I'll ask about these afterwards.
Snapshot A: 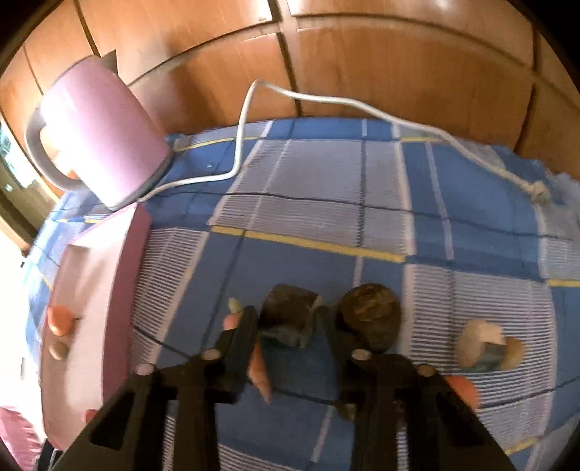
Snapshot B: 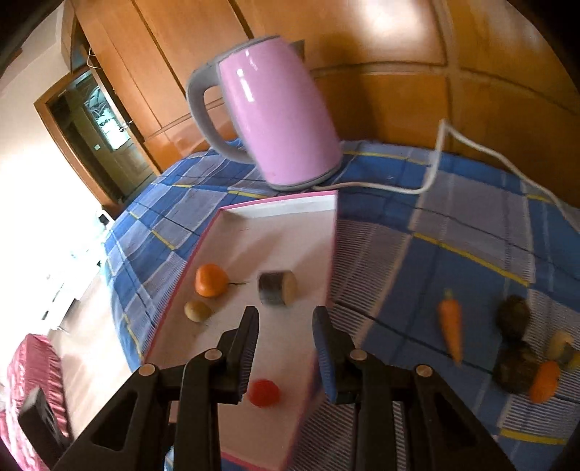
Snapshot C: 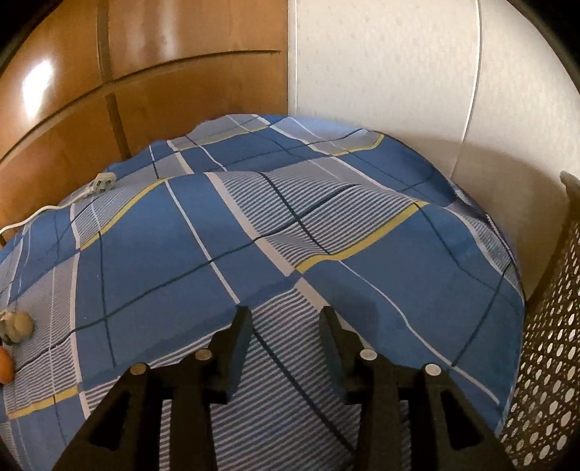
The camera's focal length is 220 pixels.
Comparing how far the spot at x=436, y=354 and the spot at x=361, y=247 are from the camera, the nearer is the spot at x=436, y=354.
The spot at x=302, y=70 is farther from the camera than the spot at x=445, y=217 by 22cm.
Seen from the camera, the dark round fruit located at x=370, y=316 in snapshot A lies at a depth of 12cm.
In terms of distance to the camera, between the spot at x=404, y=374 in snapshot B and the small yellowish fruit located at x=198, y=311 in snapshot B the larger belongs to the small yellowish fruit located at x=198, y=311 in snapshot B.
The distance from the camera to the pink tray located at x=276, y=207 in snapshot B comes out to 31cm.
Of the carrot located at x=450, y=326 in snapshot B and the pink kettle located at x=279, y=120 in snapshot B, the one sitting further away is the pink kettle.
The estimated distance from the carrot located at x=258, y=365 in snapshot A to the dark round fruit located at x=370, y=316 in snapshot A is 7cm.
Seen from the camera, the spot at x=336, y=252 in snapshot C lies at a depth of 16cm.
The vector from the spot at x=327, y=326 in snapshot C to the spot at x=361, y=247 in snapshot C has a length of 8cm.
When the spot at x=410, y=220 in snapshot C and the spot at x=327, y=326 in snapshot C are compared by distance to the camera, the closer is the spot at x=327, y=326 in snapshot C.
